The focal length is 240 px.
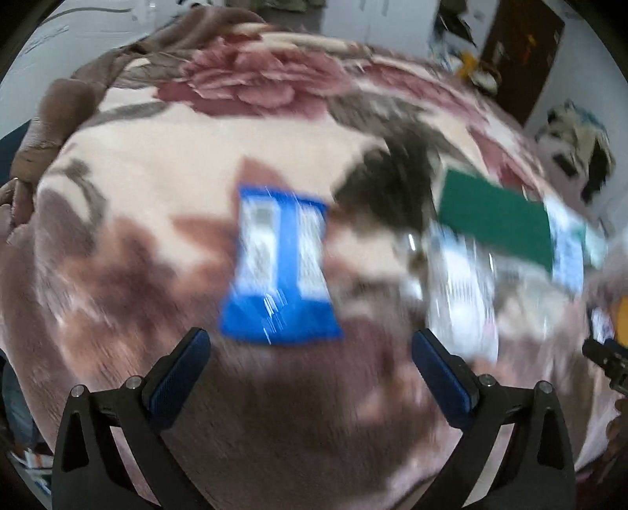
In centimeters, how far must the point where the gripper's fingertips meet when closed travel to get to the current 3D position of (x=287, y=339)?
1.9

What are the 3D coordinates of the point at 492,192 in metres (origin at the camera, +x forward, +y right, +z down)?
(0.213, 0.206, -0.080)

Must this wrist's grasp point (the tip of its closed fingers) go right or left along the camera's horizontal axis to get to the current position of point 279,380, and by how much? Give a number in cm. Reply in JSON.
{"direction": "left", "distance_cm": 2.0}

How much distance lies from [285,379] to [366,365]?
5.1cm

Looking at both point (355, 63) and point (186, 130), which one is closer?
point (186, 130)

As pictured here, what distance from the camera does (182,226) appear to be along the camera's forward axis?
0.17 m

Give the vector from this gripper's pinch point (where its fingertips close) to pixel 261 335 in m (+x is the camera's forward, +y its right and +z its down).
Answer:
(0.002, -0.029, 0.007)

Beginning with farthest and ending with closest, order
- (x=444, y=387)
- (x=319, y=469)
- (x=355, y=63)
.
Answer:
1. (x=355, y=63)
2. (x=319, y=469)
3. (x=444, y=387)

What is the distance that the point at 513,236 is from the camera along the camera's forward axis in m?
0.18

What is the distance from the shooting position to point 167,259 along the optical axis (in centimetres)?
14.9

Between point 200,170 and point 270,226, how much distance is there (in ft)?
0.39

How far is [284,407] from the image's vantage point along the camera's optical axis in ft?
0.40

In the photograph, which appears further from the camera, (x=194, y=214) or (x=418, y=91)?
(x=418, y=91)

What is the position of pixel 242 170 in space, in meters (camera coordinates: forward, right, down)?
(0.219, -0.070, -0.090)

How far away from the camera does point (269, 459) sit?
10.2 centimetres

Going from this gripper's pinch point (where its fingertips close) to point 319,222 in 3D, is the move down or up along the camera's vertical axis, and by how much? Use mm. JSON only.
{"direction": "up", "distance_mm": 65}

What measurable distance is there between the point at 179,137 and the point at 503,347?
41.6cm

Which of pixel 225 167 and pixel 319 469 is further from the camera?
pixel 225 167

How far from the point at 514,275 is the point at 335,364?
19.4 cm

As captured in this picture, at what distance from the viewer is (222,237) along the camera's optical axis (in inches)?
6.91

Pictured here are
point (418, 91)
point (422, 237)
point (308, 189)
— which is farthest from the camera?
point (418, 91)

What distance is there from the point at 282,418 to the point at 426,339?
0.09 meters

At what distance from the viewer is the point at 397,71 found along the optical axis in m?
0.58

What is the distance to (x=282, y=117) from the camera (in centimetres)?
33.4

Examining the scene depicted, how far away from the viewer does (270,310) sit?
0.451 feet

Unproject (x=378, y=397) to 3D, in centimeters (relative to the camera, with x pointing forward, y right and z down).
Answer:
(12.9, 4.0, 8.4)

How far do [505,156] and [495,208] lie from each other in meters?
0.31
